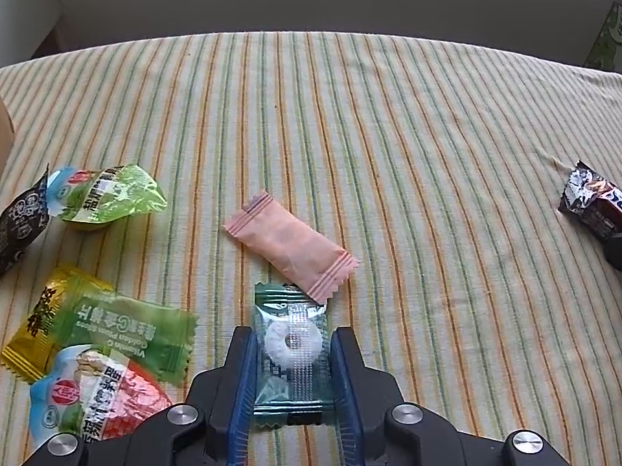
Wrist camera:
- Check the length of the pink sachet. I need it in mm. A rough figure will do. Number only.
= 48
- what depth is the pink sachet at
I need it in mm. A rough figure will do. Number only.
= 139
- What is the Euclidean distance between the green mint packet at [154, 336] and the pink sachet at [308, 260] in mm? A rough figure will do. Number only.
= 59
